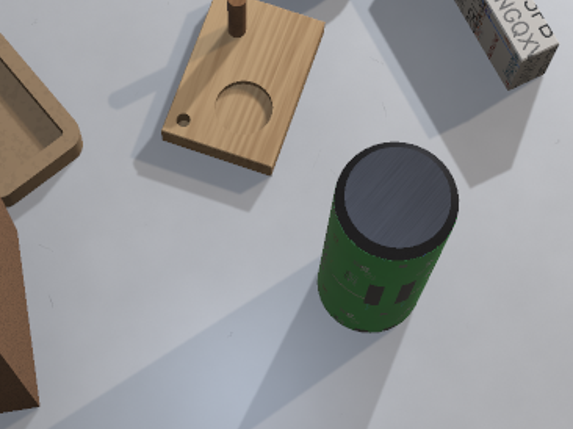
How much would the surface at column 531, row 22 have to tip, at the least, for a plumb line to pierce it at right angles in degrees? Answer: 0
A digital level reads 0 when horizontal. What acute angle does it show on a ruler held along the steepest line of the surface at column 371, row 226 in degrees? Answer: 0
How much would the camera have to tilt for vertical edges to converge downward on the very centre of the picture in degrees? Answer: 19
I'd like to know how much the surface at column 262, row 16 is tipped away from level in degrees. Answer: 0
